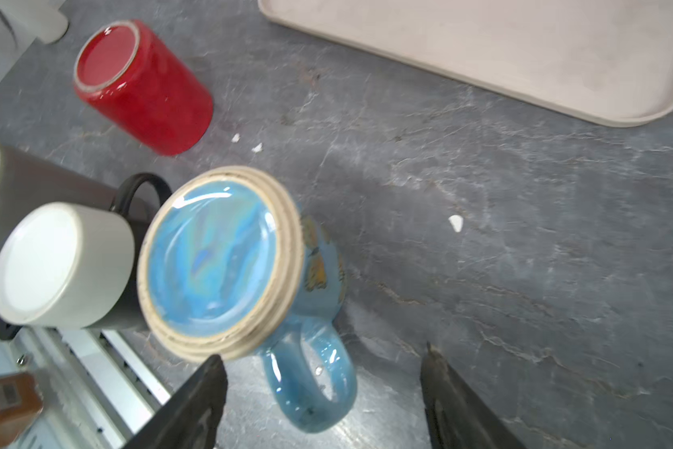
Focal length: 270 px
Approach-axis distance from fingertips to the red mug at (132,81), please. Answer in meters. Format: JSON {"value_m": 0.185}
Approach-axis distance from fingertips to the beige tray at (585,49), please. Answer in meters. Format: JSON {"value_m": 0.185}
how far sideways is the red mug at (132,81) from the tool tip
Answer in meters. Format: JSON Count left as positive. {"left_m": 0.152}
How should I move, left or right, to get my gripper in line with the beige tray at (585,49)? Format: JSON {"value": "right"}
